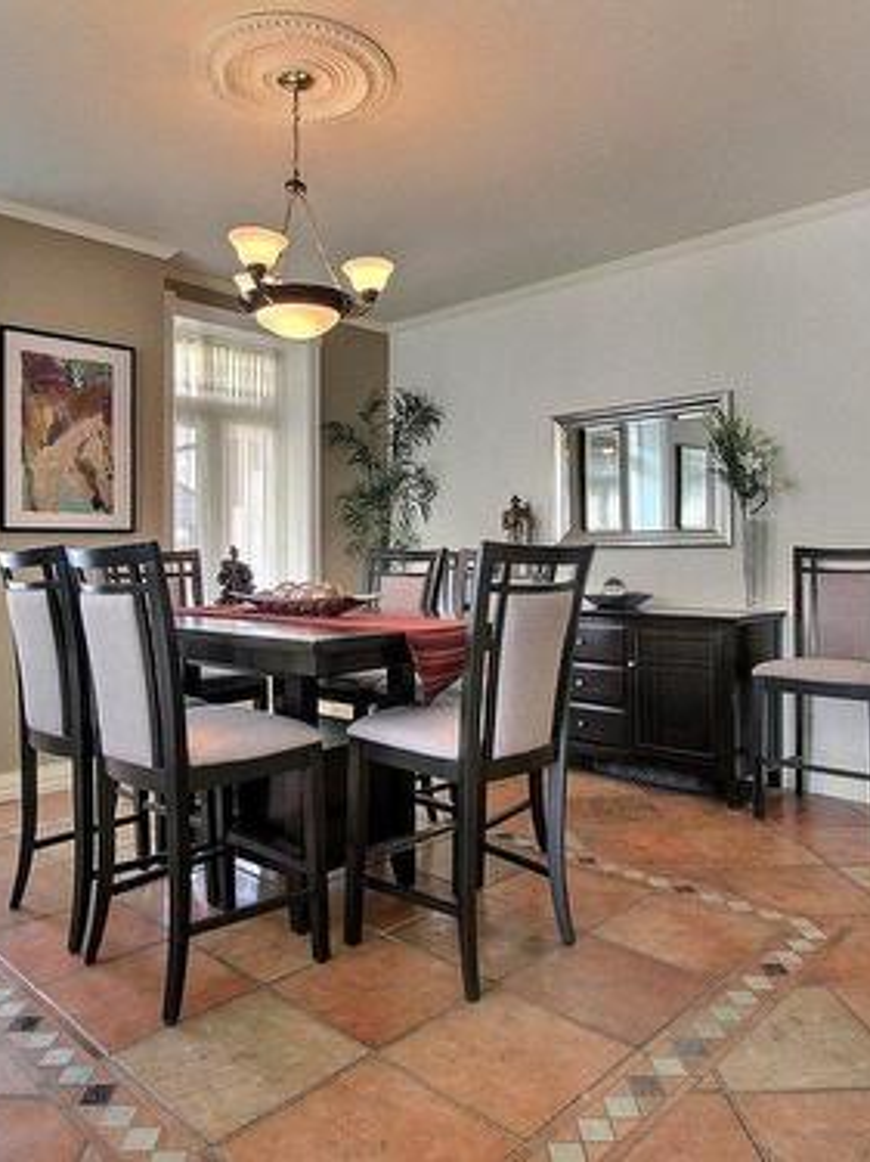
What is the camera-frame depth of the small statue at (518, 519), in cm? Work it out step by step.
Edge pixels: (517, 494), (517, 543)
True size across the view ~ 29.5 cm
Apparent size = 543 - 494 = 49 px
Focal length ~ 860 px
Depth = focal length * true size / apparent size = 860 * 29.5 / 49 = 517.8 cm
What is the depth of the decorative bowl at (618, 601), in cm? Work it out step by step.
Edge pixels: (584, 597), (652, 597)
True size across the view ~ 34.8 cm
Apparent size = 652 - 584 = 68 px
Depth = focal length * true size / apparent size = 860 * 34.8 / 68 = 440.1 cm
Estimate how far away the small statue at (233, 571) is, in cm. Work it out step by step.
Edge pixels: (230, 546), (238, 602)
True size across the view ~ 26.0 cm
Apparent size = sqrt((238 - 230)**2 + (602 - 546)**2) = 57 px
Depth = focal length * true size / apparent size = 860 * 26.0 / 57 = 392.3 cm
